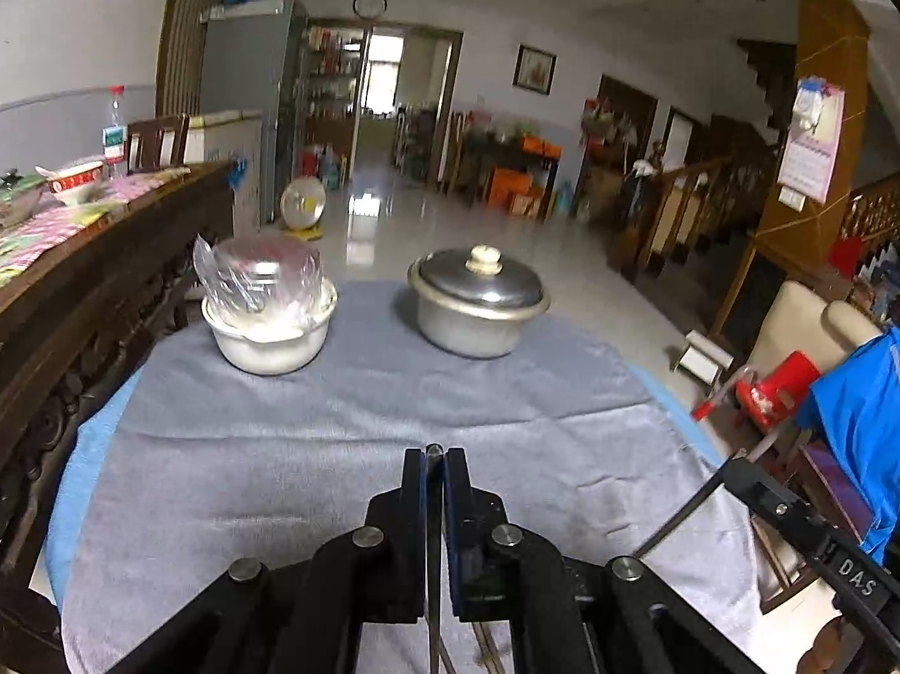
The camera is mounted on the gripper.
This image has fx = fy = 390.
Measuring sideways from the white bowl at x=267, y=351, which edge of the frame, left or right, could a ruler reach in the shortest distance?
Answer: Left
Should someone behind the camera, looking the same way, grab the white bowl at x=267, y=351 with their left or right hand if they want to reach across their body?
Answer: Right
